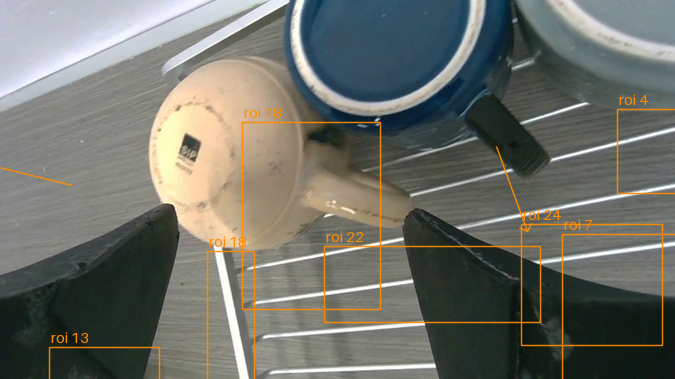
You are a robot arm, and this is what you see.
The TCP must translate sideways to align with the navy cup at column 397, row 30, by 0.038m right.
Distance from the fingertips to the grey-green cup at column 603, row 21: 0.116m.
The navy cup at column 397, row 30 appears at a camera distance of 0.136m.
